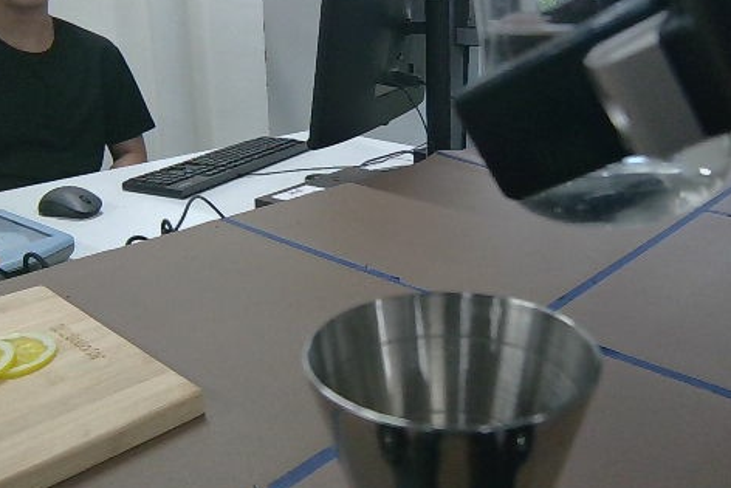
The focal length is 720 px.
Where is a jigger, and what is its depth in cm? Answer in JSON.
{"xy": [456, 394], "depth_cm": 15.8}
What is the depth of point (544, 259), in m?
0.703
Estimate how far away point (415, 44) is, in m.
1.247
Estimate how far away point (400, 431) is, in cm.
11.6
